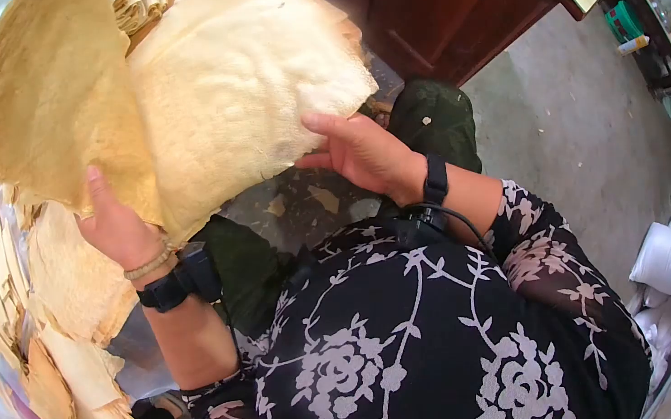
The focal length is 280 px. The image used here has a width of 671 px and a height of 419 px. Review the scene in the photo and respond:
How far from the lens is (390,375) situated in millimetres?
177

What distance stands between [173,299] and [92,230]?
0.398 ft

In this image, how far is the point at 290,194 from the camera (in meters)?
0.881

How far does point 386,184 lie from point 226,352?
0.921 ft

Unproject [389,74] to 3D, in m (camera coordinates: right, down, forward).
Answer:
(0.176, -0.420, 0.791)

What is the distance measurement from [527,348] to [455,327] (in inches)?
2.42

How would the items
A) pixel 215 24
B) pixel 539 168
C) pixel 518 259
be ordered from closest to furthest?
pixel 518 259, pixel 215 24, pixel 539 168

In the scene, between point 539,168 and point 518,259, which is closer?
point 518,259

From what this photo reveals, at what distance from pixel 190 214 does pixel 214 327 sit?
6.10 inches

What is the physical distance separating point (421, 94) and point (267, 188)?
0.609 m

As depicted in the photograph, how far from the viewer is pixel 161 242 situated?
27.1 centimetres

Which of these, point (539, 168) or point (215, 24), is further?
point (539, 168)

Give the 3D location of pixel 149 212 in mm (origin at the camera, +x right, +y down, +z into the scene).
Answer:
(-222, 3, 282)

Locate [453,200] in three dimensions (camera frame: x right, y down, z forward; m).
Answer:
(0.129, -0.010, 0.284)

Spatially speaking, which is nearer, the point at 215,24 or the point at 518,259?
the point at 518,259

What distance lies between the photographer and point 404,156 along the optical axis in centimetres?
29.1

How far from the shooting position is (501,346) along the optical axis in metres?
0.152

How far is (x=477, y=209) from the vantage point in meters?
0.287

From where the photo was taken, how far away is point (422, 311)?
0.209 m

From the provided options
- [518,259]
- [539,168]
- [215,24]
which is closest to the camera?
[518,259]

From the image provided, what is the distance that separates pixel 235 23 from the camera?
32.5cm

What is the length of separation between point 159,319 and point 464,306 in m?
0.312

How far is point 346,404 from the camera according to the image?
16.9 centimetres
